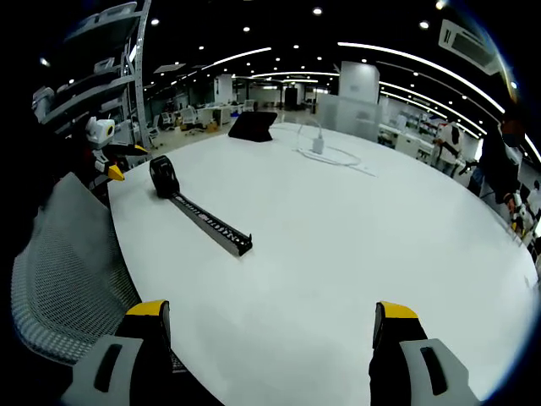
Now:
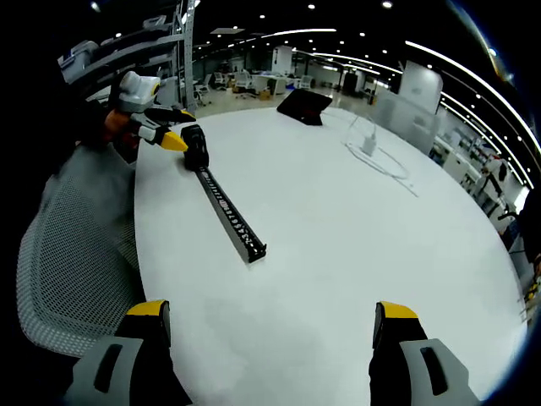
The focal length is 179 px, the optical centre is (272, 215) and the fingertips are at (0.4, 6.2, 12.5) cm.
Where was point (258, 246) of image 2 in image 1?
[244, 239]
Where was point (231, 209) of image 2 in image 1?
[211, 218]
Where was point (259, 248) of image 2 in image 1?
[245, 240]
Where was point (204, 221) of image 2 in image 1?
[188, 233]
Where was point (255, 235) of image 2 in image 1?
[239, 232]
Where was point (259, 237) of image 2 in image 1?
[242, 234]
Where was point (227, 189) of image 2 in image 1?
[203, 205]
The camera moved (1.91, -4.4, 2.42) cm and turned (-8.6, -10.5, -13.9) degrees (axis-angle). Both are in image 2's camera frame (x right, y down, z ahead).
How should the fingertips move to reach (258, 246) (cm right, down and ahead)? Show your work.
Match in image 1: (244, 239)
Lens distortion: small
Without the rotation = (244, 239) rotated by (8.6, 10.5, 13.9) degrees = (275, 209)
Disparity in y = 209 − 246 = -37 px
Pixels from centre = 209 − 215 = -6 px
Depth = (focal length × move down − pixels from centre × move ahead) / disparity = (179 × (-4.4) − (-6) × 2.42) / (-37) = (-787.6 − (-14.52)) / (-37) = -773.08 / (-37) = 20.9 cm
Right of the camera = (x − centre x) × depth / focal length = (258 − 272) × 20.9 / 179 = -1.6 cm
Down from the camera = (y − centre y) × depth / focal length = (246 − 215) × 20.9 / 179 = 3.6 cm
Offset = (right, down, depth) − fingertips = (-1.6, 3.6, 20.9) − (0.4, 6.2, 12.5) = (-2.0, -2.6, 8.4) cm
Would the fingertips close on that exact spot? no
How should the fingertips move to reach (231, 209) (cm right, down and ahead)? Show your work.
Match in image 1: (211, 218)
Lens distortion: small
Without the rotation = (211, 218) rotated by (8.6, 10.5, 13.9) degrees = (249, 181)
Disparity in y = 181 − 209 = -28 px
Pixels from centre = 181 − 215 = -34 px
Depth = (focal length × move down − pixels from centre × move ahead) / disparity = (179 × (-4.4) − (-34) × 2.42) / (-28) = (-787.6 − (-82.28)) / (-28) = -705.32 / (-28) = 25.2 cm
Right of the camera = (x − centre x) × depth / focal length = (231 − 272) × 25.2 / 179 = -5.8 cm
Down from the camera = (y − centre y) × depth / focal length = (209 − 215) × 25.2 / 179 = -0.8 cm
Offset = (right, down, depth) − fingertips = (-5.8, -0.8, 25.2) − (0.4, 6.2, 12.5) = (-6.2, -7.0, 12.7) cm
Would the fingertips close on that exact spot? no
